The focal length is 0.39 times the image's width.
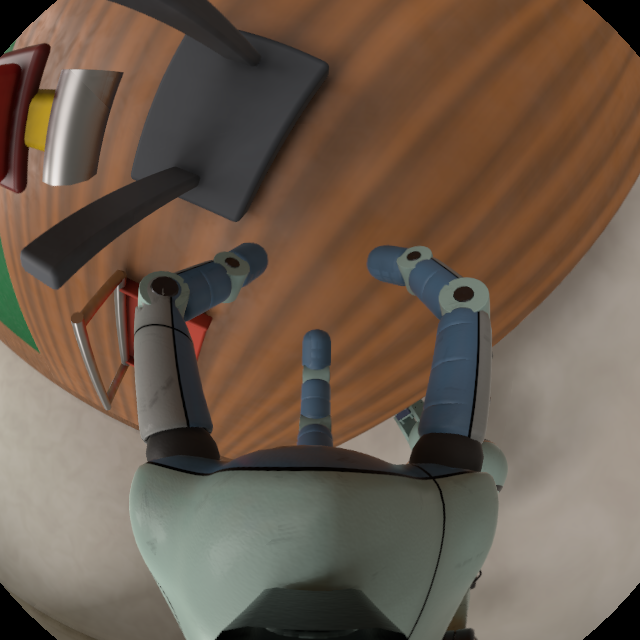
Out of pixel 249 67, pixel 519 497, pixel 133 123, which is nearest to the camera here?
pixel 249 67

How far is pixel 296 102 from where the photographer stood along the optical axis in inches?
4.48

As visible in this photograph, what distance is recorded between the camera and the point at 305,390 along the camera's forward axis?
14.3 cm

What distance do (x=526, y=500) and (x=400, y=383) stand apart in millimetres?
1008

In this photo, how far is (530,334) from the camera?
917mm

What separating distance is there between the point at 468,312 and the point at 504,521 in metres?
1.269

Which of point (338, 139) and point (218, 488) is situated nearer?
point (218, 488)

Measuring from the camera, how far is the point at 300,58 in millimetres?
92

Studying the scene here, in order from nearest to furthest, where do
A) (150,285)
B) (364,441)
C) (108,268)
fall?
(150,285), (108,268), (364,441)

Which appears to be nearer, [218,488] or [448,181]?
[218,488]

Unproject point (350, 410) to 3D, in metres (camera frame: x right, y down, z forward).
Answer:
(0.053, 0.158, 0.414)

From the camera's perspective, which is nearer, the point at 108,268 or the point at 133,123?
the point at 133,123

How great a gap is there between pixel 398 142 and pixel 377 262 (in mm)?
120

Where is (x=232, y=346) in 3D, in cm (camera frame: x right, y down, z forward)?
(-11.2, 3.4, 30.4)

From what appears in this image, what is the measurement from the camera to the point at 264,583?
0.016 metres

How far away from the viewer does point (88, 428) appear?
7.374 ft

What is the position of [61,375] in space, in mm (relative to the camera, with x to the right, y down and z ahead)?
(-736, 158, 422)

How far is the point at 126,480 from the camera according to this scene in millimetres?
2177

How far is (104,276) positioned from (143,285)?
273 millimetres

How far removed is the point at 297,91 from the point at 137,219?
0.395ft

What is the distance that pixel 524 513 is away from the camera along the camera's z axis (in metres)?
0.552

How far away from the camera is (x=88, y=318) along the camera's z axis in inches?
6.28

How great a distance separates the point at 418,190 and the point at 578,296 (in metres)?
1.236
